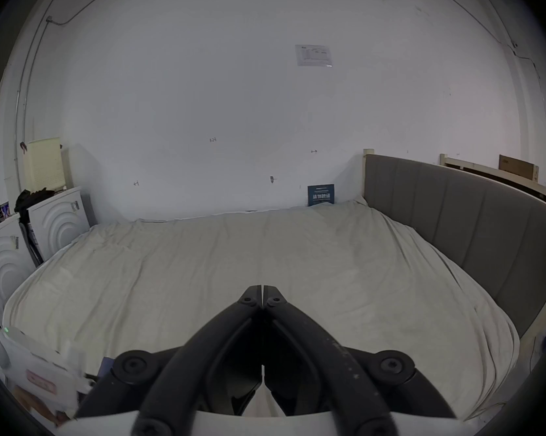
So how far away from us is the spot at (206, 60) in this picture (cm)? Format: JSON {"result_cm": 82.9}
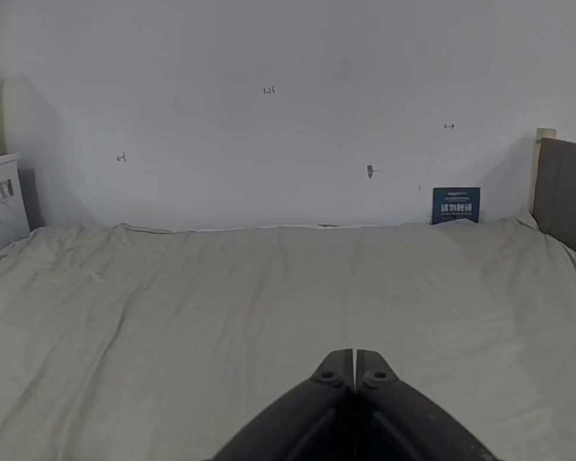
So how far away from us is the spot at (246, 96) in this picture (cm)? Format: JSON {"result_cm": 110.2}
